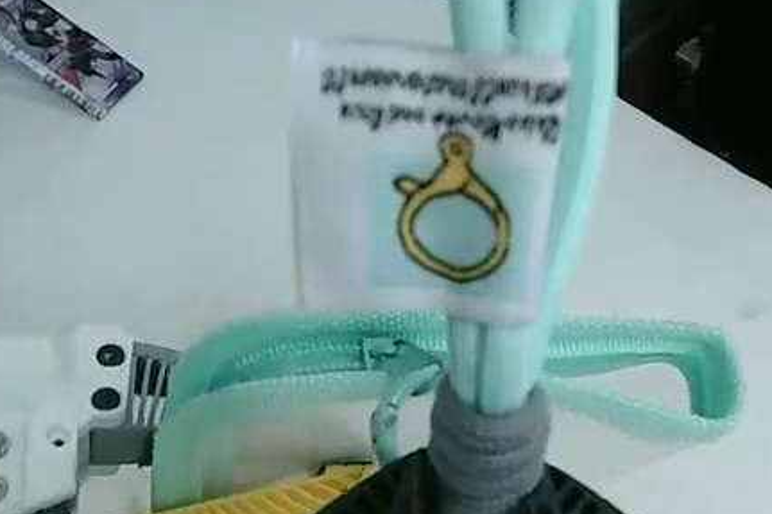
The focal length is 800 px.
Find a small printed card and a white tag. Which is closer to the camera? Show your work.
Small printed card: at (52, 38), depth ≈ 46.4 cm
White tag: at (428, 181), depth ≈ 9.3 cm
Compare the depths: 9.3 < 46.4
Answer: white tag
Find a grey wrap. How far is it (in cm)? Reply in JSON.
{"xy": [486, 450], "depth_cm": 12.1}
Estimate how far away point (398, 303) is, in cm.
10.3
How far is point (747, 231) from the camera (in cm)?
48.7
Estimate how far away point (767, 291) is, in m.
0.466
